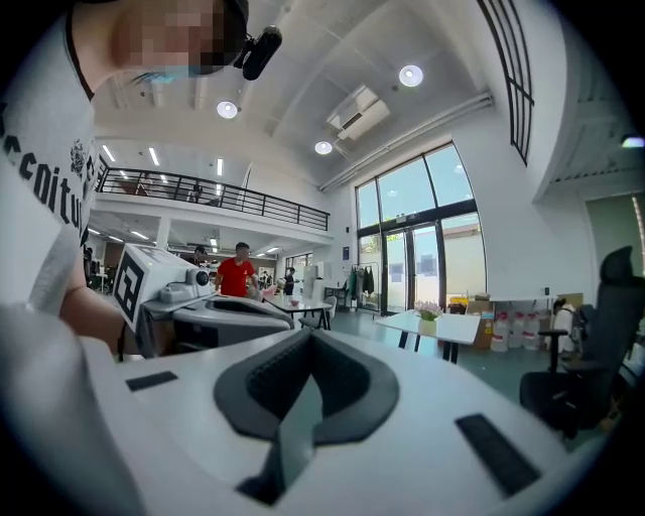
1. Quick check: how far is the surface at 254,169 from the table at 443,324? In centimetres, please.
roughly 590.0 cm
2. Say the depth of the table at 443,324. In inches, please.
roughly 34.4 in
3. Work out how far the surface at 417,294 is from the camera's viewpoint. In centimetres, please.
roughly 334.7 cm
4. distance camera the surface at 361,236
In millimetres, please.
roughly 4957 mm
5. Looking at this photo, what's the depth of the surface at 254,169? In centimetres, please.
roughly 456.4 cm
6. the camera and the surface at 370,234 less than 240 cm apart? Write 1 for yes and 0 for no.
0
